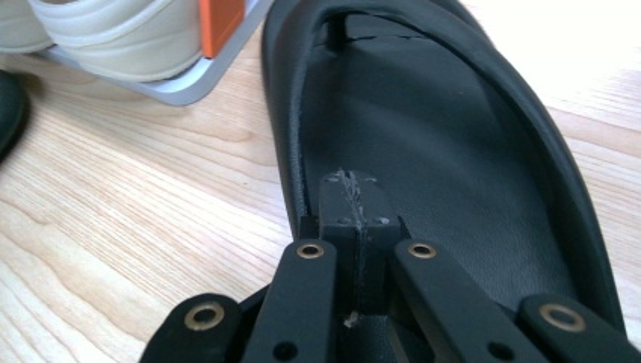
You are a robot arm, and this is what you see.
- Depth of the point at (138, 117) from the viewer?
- 20.5 centimetres
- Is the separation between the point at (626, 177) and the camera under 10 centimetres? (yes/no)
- No
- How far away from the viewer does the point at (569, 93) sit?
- 15.8 centimetres
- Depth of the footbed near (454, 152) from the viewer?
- 15.4 centimetres
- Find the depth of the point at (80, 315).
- 16.0 centimetres
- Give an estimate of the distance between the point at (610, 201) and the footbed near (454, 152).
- 6.4 centimetres
